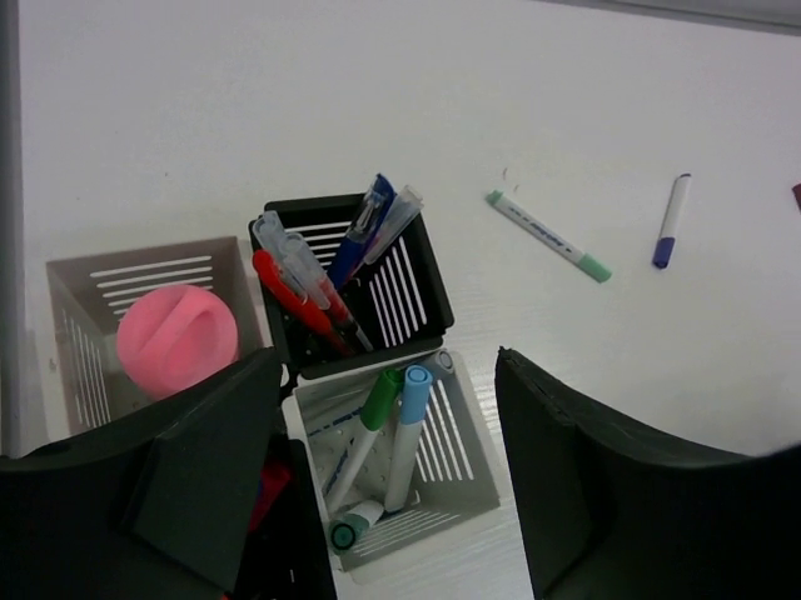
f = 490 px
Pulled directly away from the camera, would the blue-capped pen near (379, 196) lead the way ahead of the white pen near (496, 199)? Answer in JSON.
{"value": "no"}
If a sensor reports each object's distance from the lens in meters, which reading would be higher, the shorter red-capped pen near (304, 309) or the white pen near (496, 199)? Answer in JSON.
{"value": "the white pen"}
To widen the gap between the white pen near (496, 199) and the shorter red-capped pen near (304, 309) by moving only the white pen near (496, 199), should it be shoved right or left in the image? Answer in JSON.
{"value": "right"}
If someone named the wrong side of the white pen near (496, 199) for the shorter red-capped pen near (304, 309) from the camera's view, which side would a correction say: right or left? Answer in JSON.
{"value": "left"}
